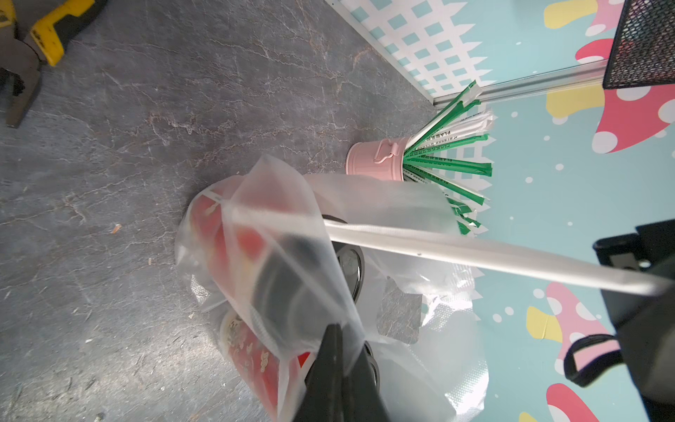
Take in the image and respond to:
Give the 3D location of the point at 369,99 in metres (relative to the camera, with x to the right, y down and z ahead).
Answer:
(0.060, -0.197, 0.472)

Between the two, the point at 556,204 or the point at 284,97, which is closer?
the point at 284,97

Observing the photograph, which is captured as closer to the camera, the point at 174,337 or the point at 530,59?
the point at 174,337

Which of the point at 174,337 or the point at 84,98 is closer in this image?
the point at 84,98

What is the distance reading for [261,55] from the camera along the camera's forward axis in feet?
0.977

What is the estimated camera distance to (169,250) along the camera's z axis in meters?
0.239

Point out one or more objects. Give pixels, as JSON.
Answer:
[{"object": "white strip", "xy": [474, 257]}]

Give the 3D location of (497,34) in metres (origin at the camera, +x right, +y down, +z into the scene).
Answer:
(0.319, -0.320, 0.473)

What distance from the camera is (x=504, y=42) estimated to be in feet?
1.610

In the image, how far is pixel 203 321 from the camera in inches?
10.52

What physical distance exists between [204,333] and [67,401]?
104mm

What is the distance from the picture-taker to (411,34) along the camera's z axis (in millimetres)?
493

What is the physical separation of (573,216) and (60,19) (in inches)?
33.73

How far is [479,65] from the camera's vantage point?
1.878 ft

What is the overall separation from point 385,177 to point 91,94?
337 mm

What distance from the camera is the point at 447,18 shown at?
44.6 cm

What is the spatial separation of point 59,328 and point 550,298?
33.17 inches

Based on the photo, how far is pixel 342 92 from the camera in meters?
0.412
